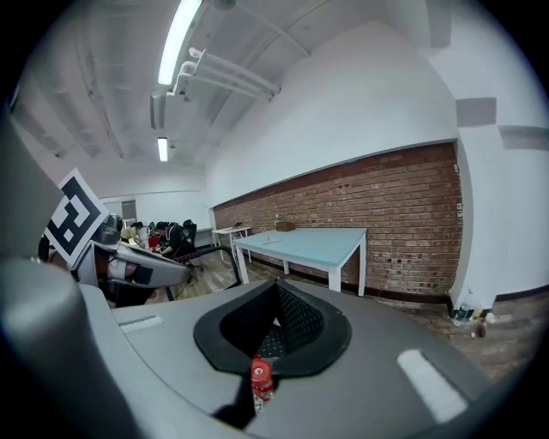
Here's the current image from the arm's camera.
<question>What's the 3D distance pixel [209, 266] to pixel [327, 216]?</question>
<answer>2548 millimetres</answer>
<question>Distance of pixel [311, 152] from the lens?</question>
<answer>1285 millimetres</answer>
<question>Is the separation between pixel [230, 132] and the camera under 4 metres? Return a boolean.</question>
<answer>True</answer>
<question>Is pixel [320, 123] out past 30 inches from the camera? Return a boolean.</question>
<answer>True</answer>
